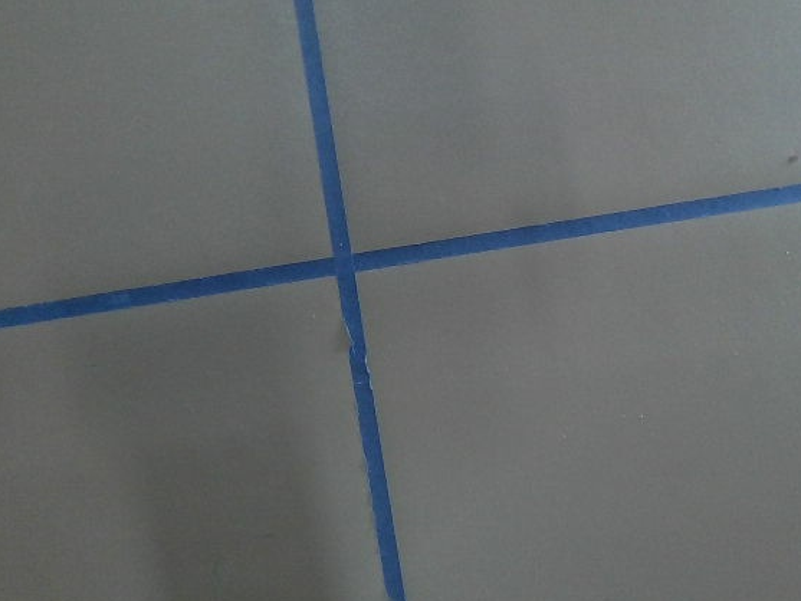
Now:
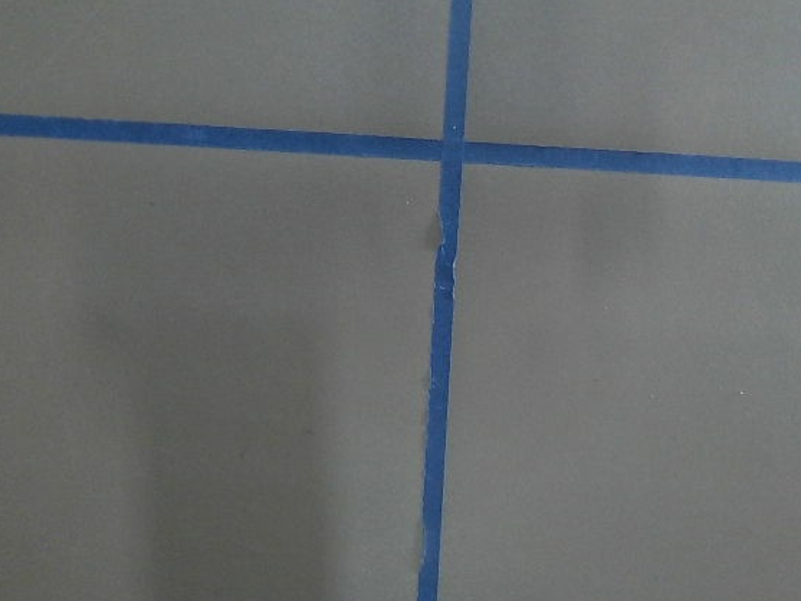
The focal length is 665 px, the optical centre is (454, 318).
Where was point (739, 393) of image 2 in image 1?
[640, 417]
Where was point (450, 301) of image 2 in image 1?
[369, 392]
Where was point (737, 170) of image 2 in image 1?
[590, 227]
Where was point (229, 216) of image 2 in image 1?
[162, 361]
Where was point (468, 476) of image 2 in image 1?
[418, 544]
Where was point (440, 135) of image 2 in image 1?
[331, 254]
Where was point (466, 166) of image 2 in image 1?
[358, 274]
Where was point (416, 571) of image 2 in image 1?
out of view
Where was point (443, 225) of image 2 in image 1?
[349, 328]
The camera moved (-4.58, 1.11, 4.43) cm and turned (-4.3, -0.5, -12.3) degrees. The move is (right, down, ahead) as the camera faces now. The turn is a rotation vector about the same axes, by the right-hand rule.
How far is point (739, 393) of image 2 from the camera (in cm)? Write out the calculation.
In image 1: (640, 417)
Lens distortion: small
Corrected for the turn = (640, 417) rotated by (4.3, 0.5, 12.3) degrees = (624, 405)
Shift in x = 624 - 739 = -115 px
Pixels from centre = 624 - 454 = 170 px
Depth = (focal length * move right - pixels from centre * move ahead) / shift = (665 * (-4.58) - 170 * 4.43) / (-115) = (-3045.7 - 753.1) / (-115) = -3798.8 / (-115) = 33.0 cm
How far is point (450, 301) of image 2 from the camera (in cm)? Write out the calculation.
In image 1: (369, 392)
Lens distortion: small
Corrected for the turn = (369, 392) rotated by (4.3, 0.5, 12.3) degrees = (367, 323)
Shift in x = 367 - 450 = -83 px
Pixels from centre = 367 - 454 = -87 px
Depth = (focal length * move right - pixels from centre * move ahead) / shift = (665 * (-4.58) - (-87) * 4.43) / (-83) = (-3045.7 - (-385.41)) / (-83) = -2660.29 / (-83) = 32.1 cm
